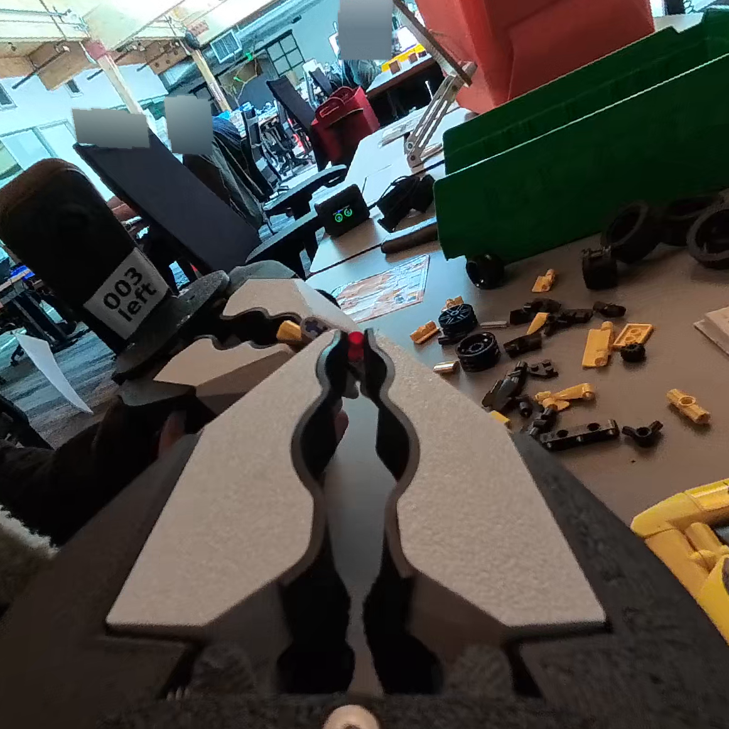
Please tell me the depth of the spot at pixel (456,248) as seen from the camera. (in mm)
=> Approximately 489 mm
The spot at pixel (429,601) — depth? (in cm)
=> Approximately 6.7 cm
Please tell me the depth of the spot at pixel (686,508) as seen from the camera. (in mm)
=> Approximately 167 mm
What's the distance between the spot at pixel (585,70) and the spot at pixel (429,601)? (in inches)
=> Approximately 25.5 in
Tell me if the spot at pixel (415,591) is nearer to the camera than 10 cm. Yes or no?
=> Yes
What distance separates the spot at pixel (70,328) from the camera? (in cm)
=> Approximately 464.7 cm
